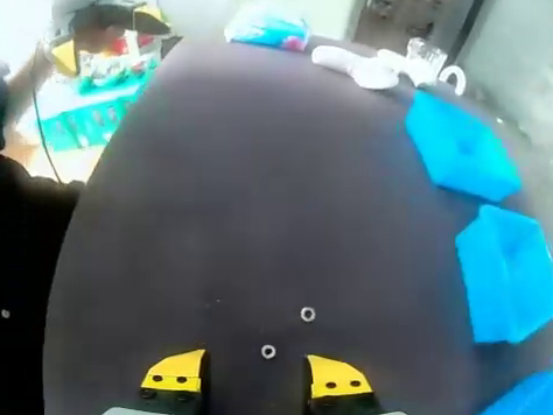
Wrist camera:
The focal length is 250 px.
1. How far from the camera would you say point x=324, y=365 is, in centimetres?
approx. 9 centimetres
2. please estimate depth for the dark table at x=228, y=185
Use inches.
approx. 8 inches
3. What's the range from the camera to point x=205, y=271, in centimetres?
approx. 16 centimetres
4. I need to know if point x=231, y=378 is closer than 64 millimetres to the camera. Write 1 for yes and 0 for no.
0
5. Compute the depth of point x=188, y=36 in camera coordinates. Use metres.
approx. 0.39 metres
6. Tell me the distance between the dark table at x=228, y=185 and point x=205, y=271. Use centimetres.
approx. 7 centimetres
